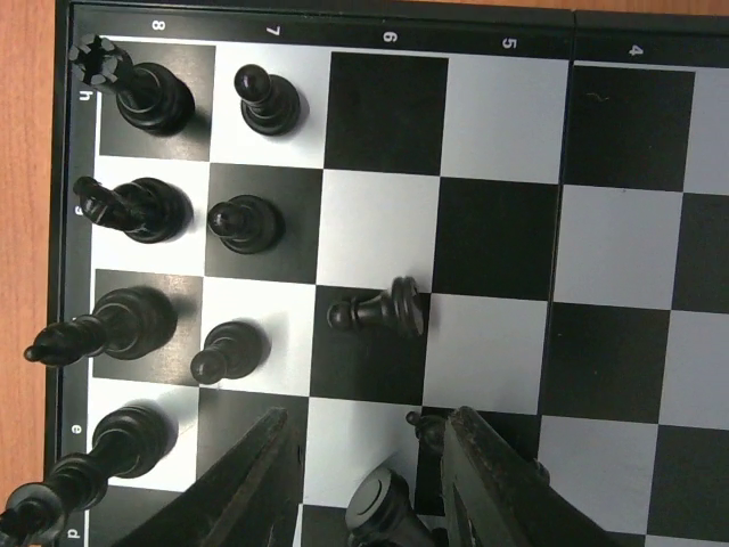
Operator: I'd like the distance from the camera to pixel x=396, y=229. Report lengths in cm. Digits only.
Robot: 12.1
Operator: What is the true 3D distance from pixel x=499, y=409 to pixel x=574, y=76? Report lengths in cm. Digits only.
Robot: 9.2
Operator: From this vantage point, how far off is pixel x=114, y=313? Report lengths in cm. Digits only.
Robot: 11.4
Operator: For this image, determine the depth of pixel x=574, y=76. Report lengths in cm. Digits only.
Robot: 11.7
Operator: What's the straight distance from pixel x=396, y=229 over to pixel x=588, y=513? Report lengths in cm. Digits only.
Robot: 9.5
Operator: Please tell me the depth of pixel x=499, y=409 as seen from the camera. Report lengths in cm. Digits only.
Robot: 12.3
